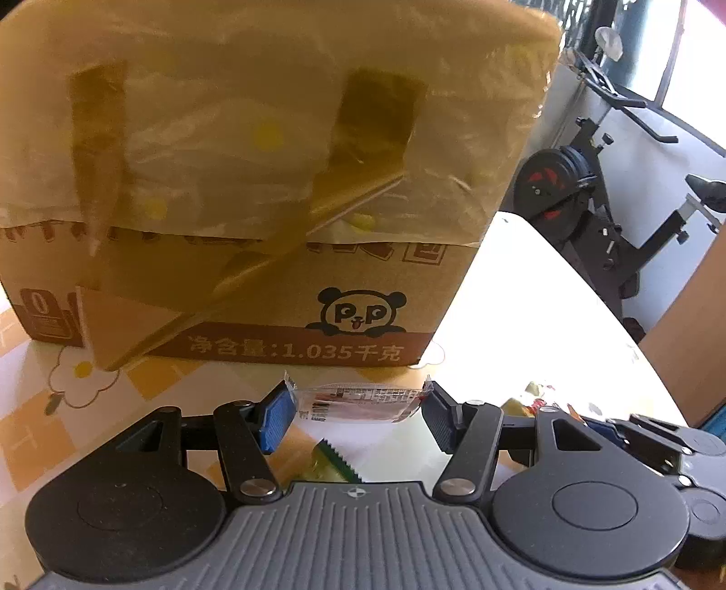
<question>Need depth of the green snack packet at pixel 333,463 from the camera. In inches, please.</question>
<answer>6.0 inches</answer>
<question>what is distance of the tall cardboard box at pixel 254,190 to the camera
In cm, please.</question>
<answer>10.9 centimetres</answer>
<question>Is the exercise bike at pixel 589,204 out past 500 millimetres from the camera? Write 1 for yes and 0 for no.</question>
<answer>1</answer>
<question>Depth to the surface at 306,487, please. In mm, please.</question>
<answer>61 millimetres</answer>
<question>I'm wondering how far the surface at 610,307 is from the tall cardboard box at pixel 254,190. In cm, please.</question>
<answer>144.4 centimetres</answer>
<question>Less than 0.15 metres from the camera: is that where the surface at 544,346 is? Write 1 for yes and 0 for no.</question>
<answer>0</answer>
